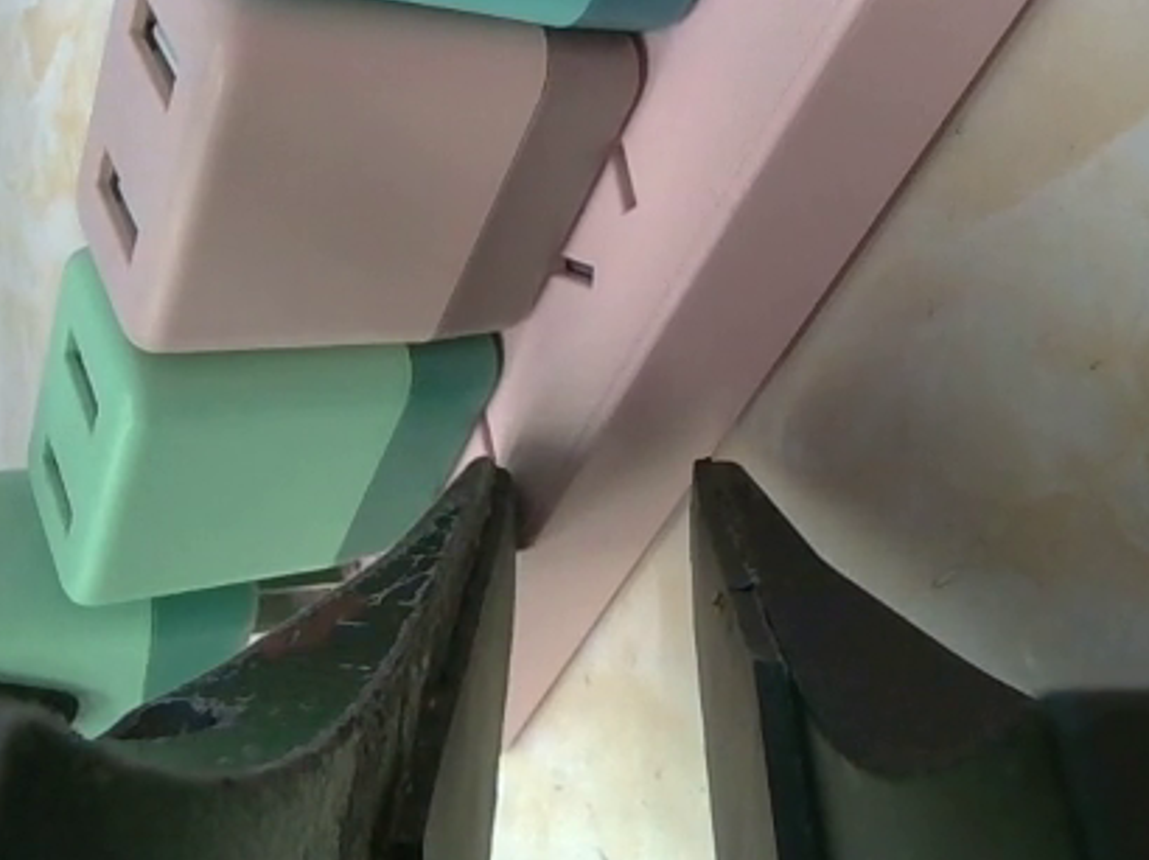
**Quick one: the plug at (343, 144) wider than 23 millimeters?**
Yes.

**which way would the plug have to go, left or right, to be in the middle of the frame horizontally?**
Right.

